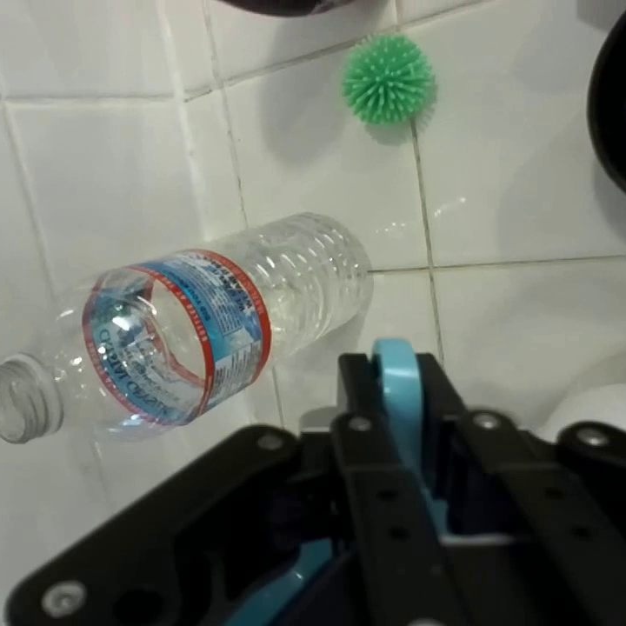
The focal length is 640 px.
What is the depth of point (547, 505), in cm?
9.4
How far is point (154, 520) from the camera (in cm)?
9.8
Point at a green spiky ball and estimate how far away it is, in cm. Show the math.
Position in the image: (387, 75)
Endpoints: (342, 79), (433, 79)
Apparent size = 433 - 342 = 91 px
True size: about 3.9 cm
Depth = focal length * true size / apparent size = 640 * 3.9 / 91 = 27.4 cm
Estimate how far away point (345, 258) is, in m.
0.316
